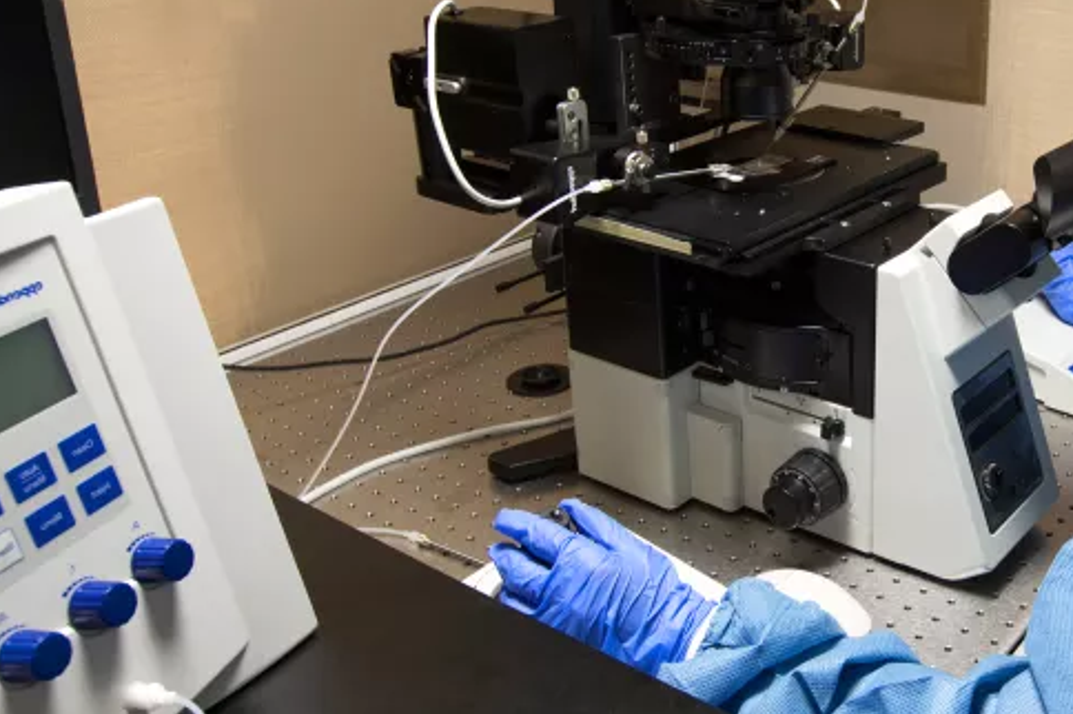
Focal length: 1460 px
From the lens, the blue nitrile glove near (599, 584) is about 938mm away.
